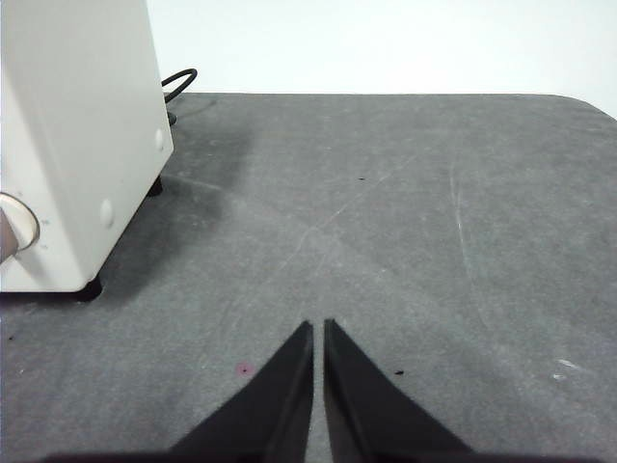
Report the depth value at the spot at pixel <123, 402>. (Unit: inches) 9.1 in
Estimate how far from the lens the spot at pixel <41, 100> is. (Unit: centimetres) 21.3 cm
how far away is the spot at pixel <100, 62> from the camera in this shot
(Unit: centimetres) 27.2 cm
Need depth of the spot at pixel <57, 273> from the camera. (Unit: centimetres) 25.3 cm
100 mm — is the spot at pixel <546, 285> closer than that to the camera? no
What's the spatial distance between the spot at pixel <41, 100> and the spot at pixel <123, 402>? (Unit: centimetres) 15.9 cm
